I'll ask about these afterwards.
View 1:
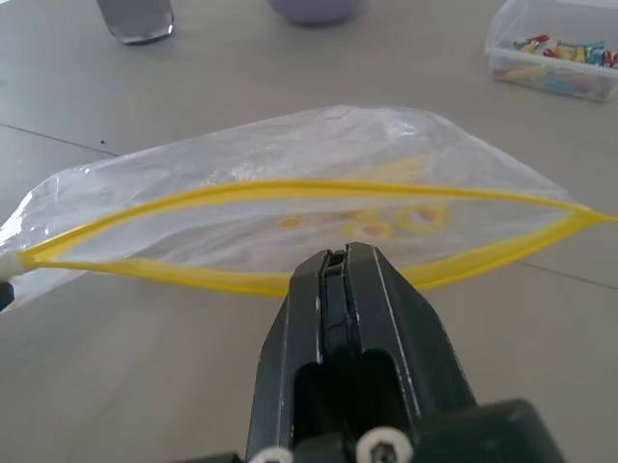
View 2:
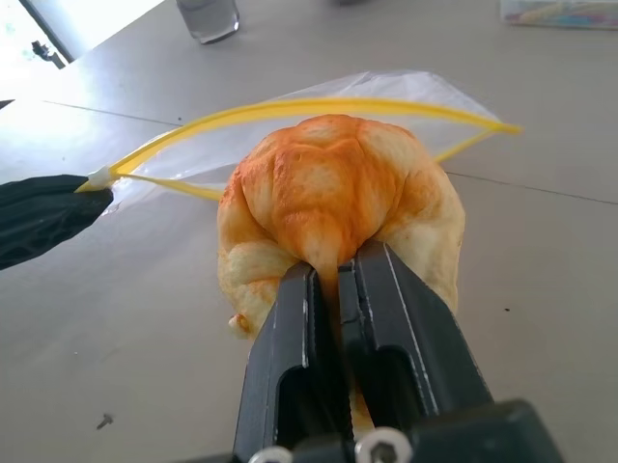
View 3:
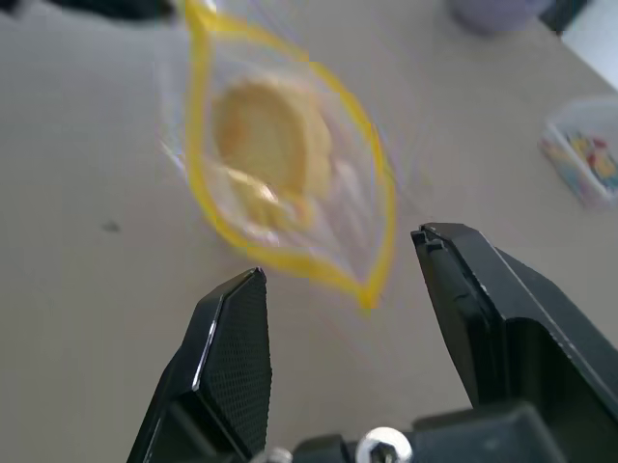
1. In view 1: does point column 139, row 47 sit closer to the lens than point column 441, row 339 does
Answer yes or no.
No.
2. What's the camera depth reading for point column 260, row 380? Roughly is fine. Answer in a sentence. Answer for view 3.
The camera sees point column 260, row 380 at a depth of 8 cm.
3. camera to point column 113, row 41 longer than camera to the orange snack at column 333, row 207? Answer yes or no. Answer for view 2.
Yes.
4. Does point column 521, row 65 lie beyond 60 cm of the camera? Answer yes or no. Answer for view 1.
No.
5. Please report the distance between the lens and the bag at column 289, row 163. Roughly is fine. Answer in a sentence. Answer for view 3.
The bag at column 289, row 163 has a depth from the camera of 25 cm.
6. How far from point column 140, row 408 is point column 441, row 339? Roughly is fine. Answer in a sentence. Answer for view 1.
From point column 441, row 339 to point column 140, row 408 it is 11 cm.
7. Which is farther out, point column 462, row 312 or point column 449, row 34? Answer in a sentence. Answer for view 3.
When point column 462, row 312 and point column 449, row 34 are compared by camera distance, the farther is point column 449, row 34.
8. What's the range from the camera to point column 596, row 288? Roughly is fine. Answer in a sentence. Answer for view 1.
The z-distance from the camera to point column 596, row 288 is 15 cm.
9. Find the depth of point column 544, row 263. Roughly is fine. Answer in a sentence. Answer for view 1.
The depth of point column 544, row 263 is 15 cm.
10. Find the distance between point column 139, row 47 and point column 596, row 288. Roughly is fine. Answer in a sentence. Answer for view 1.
Measured in 3D, the distance from point column 139, row 47 to point column 596, row 288 is 34 cm.
